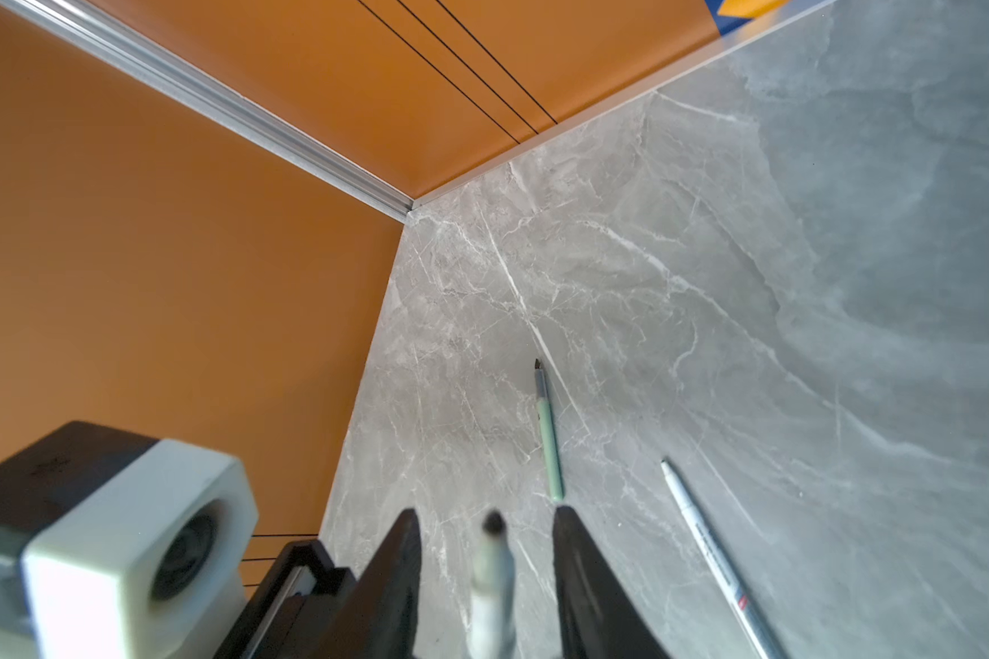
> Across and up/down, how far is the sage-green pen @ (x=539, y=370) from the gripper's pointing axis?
4.8cm right; 12.6cm down
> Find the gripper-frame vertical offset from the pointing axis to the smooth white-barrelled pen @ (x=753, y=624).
14.5cm down
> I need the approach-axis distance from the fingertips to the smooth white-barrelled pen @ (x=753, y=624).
5.2cm
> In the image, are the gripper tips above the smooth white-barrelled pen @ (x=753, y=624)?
Yes
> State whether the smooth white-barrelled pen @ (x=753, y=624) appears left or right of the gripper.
Right
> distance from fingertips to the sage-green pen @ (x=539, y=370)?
28.1cm
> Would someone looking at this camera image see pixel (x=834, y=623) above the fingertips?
No
